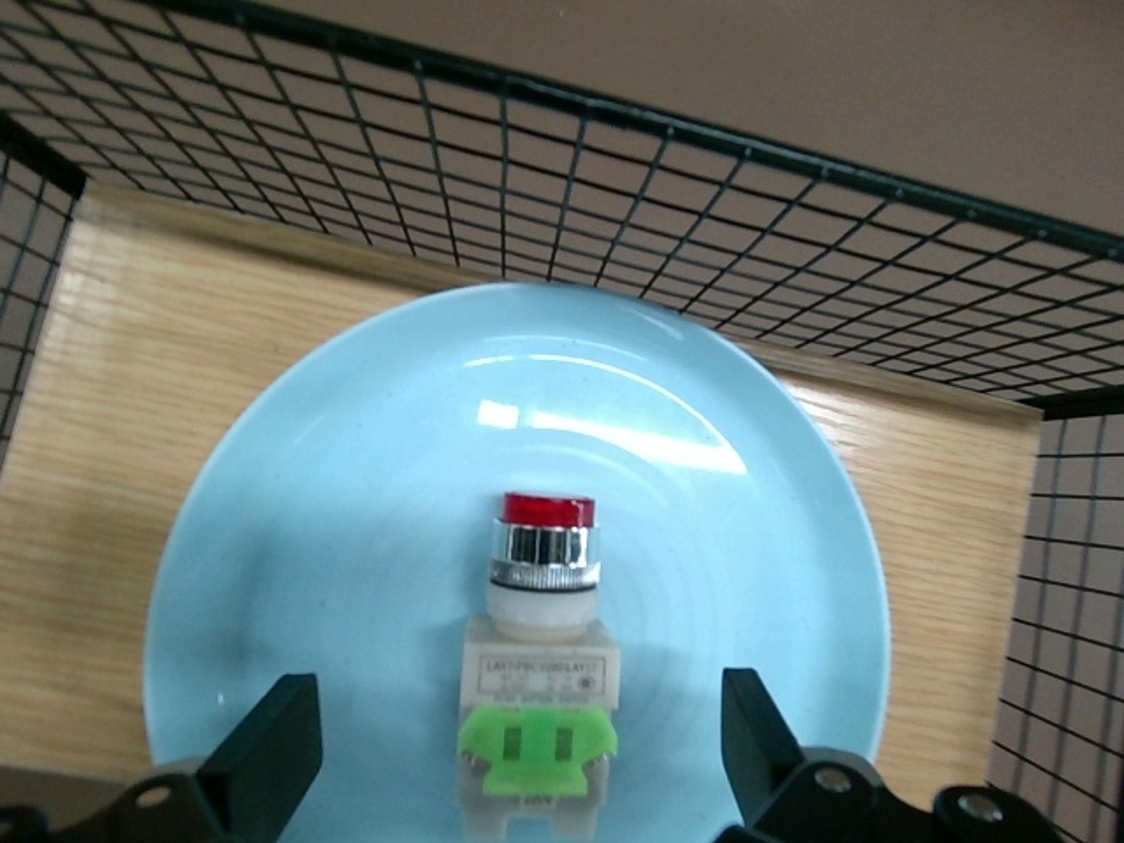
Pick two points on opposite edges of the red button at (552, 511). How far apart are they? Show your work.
Real span ≈ 2.3 cm
Edges: (505, 508), (594, 514)
Apparent span = sqrt((594 - 505)^2 + (514 - 508)^2) = 89 px
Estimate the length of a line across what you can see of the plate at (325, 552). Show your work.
Real span ≈ 18.5 cm
Edges: (162, 562), (879, 562)
Apparent span = 879 - 162 = 717 px
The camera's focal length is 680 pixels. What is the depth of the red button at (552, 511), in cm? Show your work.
Distance from the camera = focal length * real span / apparent span = 680 * 2.3 / 89 = 17.6 cm
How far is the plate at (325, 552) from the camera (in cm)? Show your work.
Distance from the camera = focal length * real span / apparent span = 680 * 18.5 / 717 = 17.5 cm
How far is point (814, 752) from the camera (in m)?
0.145
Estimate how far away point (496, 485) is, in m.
0.188
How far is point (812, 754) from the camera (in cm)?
14.2
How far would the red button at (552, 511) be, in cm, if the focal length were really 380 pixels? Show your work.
Distance from the camera = focal length * real span / apparent span = 380 * 2.3 / 89 = 9.8 cm
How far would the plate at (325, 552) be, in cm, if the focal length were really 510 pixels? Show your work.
Distance from the camera = focal length * real span / apparent span = 510 * 18.5 / 717 = 13.2 cm
